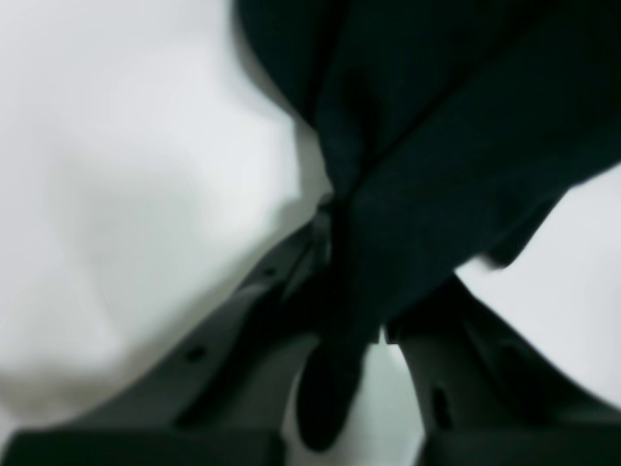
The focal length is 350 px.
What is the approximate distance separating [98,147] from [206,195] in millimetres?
44

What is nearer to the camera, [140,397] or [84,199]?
[140,397]

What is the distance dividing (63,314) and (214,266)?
5.8 centimetres

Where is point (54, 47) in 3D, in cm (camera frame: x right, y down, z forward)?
(-9.5, -7.0, 14.5)

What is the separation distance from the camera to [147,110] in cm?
13.7

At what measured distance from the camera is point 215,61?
134 mm

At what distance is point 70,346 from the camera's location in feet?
0.45

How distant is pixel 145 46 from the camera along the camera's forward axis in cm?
13.9

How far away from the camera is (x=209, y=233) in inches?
5.17

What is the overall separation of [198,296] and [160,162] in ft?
0.16

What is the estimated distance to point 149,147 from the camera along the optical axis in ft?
0.45

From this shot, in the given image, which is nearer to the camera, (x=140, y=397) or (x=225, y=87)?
(x=140, y=397)

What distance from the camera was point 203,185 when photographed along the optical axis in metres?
0.13

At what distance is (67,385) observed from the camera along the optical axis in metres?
0.13

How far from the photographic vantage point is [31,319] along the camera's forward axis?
0.456ft

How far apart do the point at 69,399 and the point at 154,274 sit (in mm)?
52

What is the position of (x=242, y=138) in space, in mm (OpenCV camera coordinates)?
(-24, -34, 131)

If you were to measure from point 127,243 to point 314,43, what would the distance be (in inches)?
3.74

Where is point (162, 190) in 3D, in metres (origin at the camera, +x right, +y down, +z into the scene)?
(-0.052, -0.015, 0.135)

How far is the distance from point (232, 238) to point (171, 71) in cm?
6.6

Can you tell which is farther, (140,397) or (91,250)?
(91,250)
